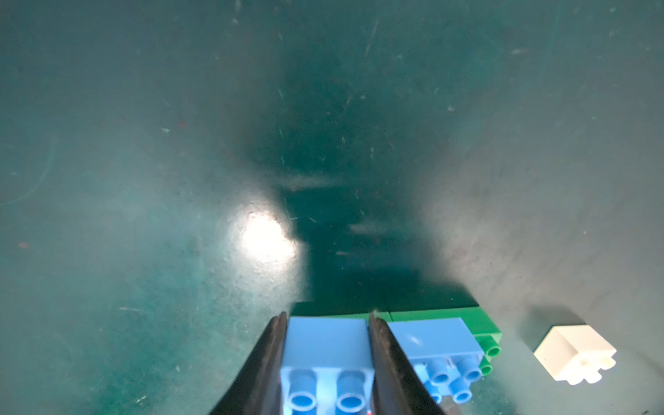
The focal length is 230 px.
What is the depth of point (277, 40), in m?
0.082
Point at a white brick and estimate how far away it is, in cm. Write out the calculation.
Position in the image: (574, 354)
Opposite edges: (554, 379), (596, 331)
Apparent size = √((596 − 554)² + (379 − 331)²) = 64 px
True size ≈ 4.5 cm
Distance = focal length × true size ÷ apparent size = 230 × 4.5 ÷ 64 = 16.2 cm
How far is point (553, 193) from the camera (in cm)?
12.2
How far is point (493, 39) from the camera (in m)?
0.089
